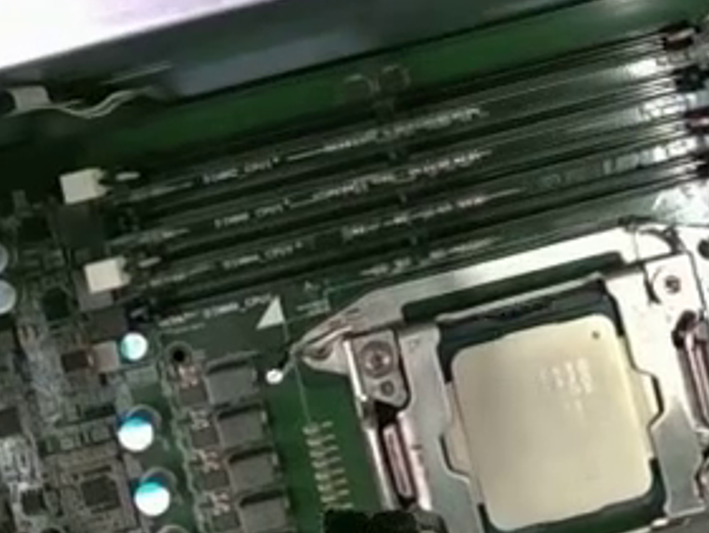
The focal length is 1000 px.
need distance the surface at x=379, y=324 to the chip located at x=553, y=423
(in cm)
4.5 cm

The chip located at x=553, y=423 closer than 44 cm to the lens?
Yep

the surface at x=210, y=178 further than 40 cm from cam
Nope

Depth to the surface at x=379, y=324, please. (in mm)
234 mm

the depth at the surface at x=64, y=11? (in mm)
84 mm

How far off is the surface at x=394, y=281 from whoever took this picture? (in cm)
23.4 cm

